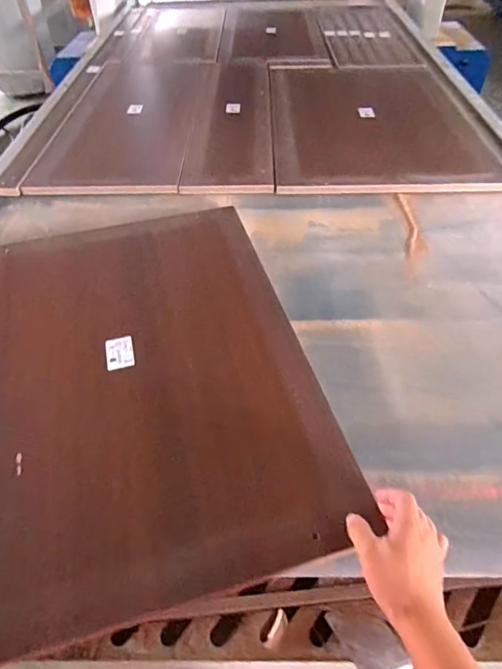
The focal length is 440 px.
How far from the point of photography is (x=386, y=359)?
68.9 cm

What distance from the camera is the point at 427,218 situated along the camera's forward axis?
3.144ft

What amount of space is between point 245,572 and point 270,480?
0.105 metres

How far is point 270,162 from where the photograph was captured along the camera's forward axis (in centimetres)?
110.6

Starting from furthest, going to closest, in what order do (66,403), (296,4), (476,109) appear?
(296,4) > (476,109) > (66,403)

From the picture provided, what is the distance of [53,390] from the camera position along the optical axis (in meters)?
0.655

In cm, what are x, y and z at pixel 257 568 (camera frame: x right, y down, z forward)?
(0.8, 26.5, 49.4)

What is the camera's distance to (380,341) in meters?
0.714

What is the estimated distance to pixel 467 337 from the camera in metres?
0.723

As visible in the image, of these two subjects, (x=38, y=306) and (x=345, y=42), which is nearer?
(x=38, y=306)

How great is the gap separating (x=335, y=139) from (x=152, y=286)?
2.347ft

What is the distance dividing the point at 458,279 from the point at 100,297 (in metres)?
0.670

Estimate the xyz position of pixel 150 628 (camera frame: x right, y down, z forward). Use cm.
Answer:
(-13.4, 39.3, 58.5)

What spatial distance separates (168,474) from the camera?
1.850 feet

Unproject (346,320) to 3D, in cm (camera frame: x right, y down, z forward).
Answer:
(16.3, -2.4, 74.9)

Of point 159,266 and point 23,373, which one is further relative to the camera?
point 159,266

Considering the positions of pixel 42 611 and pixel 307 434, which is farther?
pixel 307 434

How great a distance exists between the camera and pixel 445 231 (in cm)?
93.1

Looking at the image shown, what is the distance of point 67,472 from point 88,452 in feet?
0.113

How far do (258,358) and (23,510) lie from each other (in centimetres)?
37.4

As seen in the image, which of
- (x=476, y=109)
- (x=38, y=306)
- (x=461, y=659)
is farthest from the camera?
(x=476, y=109)

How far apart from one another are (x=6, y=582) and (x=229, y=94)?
4.605ft

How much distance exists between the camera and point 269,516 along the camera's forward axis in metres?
0.521
